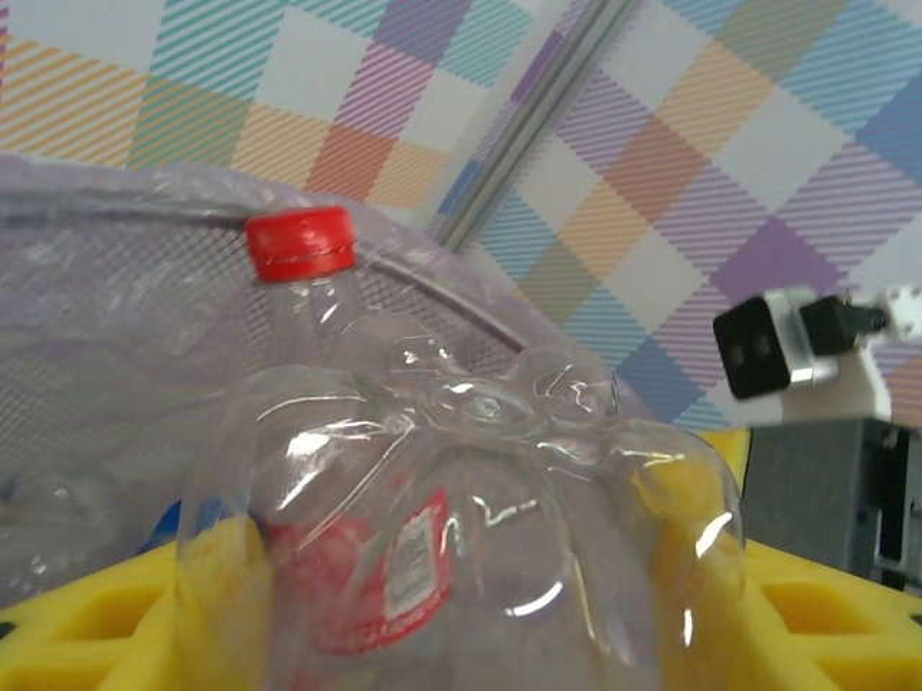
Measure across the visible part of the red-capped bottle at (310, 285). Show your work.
True span ≈ 2.6 cm
Opposite edges: (269, 293), (354, 277)
Apparent span = √((354 − 269)² + (293 − 277)²) = 86 px
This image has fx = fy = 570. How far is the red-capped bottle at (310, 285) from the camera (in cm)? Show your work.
Distance from the camera = focal length × true span ÷ apparent span = 570 × 2.6 ÷ 86 = 17.2 cm
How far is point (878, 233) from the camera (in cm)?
50.0
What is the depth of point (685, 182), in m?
0.608
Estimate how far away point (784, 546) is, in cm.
14.4
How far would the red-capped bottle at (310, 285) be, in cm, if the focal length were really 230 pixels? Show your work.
Distance from the camera = focal length × true span ÷ apparent span = 230 × 2.6 ÷ 86 = 7.0 cm
